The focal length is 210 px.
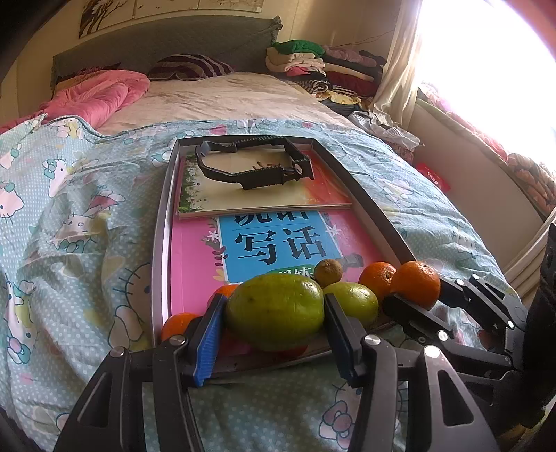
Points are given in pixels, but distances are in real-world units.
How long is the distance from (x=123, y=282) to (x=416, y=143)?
1.603 m

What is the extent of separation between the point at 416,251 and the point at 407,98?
1.718 meters

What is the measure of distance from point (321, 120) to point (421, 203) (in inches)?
15.87

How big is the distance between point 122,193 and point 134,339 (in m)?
0.184

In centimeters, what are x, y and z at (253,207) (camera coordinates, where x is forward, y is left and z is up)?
(22.4, 2.3, 3.8)

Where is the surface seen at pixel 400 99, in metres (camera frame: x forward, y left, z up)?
(1.218, -1.010, 1.161)

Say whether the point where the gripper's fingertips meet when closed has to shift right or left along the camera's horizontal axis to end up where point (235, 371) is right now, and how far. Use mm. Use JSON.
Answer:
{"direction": "left", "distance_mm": 22}

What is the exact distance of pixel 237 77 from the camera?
3.429 feet

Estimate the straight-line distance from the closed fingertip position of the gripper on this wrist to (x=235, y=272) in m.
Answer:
0.058

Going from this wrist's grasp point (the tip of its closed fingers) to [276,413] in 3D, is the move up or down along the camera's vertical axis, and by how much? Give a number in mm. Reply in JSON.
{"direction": "down", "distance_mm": 83}

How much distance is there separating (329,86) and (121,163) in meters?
1.621

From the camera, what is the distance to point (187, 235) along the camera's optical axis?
0.194 m

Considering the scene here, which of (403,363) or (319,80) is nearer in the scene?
(403,363)

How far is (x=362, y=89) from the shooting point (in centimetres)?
132.8

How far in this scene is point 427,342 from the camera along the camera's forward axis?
0.306 ft

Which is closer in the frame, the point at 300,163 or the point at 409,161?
the point at 300,163

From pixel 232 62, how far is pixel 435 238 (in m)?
1.946

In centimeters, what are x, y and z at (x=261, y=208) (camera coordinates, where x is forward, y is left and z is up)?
(22.4, 1.5, 3.6)

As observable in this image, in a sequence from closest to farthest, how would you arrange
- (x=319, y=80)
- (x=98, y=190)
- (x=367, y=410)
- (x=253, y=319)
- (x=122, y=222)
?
1. (x=367, y=410)
2. (x=253, y=319)
3. (x=122, y=222)
4. (x=98, y=190)
5. (x=319, y=80)

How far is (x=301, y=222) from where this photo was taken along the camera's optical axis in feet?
0.749

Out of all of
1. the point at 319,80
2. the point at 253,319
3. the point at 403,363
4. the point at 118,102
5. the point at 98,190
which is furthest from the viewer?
the point at 319,80

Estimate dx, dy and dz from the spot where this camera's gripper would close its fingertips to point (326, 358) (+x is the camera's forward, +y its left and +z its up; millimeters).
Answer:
(8, -37, -51)

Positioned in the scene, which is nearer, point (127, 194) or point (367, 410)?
point (367, 410)

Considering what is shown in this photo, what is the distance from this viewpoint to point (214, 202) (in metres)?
0.217

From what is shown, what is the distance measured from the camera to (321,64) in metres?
1.197

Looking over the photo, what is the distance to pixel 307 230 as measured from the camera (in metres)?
0.222

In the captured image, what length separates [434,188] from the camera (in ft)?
1.271
